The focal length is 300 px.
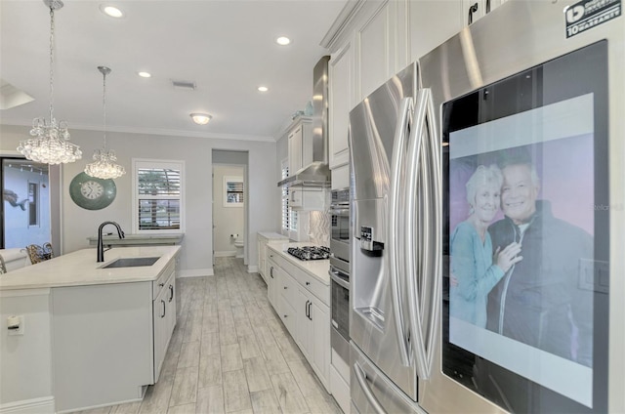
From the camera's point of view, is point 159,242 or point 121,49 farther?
point 159,242

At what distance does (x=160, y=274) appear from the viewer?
2418 millimetres

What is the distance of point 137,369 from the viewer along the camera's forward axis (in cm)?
216

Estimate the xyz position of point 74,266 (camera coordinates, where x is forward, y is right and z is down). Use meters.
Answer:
(2.52, -1.99, 0.49)

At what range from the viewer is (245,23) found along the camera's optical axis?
2.41 m

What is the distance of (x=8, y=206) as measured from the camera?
215 inches

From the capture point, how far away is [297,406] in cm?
211

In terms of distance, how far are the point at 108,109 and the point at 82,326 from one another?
3763 millimetres

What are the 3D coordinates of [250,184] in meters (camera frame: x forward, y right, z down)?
(6.44, -1.32, -0.49)

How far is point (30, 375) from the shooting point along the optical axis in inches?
78.0

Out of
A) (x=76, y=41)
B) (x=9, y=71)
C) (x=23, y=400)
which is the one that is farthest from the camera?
(x=9, y=71)

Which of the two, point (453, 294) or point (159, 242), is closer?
point (453, 294)

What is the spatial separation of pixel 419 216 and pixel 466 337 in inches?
13.5

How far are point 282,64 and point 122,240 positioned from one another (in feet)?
13.5

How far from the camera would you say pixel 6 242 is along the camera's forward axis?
5453 millimetres

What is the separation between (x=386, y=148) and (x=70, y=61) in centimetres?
353

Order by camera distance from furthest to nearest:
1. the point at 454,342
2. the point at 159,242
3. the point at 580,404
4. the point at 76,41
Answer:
1. the point at 159,242
2. the point at 76,41
3. the point at 454,342
4. the point at 580,404

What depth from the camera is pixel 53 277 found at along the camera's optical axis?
2096mm

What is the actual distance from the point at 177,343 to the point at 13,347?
135 cm

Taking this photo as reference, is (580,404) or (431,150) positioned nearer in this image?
(580,404)

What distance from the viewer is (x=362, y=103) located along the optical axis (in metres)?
1.29

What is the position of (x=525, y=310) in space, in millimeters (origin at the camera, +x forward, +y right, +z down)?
(648, 459, 224)

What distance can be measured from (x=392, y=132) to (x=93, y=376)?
8.26 ft
